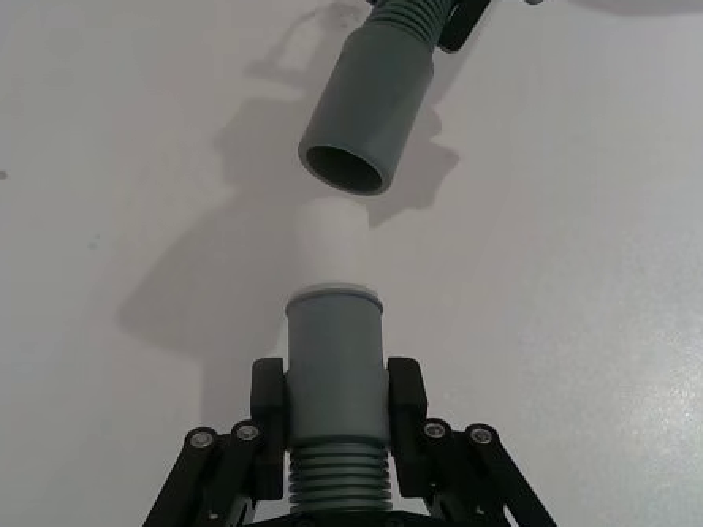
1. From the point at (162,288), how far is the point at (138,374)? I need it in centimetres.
3.7 centimetres
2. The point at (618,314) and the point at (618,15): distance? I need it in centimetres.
17.0 centimetres
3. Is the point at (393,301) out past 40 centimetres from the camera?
Nope
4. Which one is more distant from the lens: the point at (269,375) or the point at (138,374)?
The point at (138,374)
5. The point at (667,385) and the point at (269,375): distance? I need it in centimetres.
16.8 centimetres
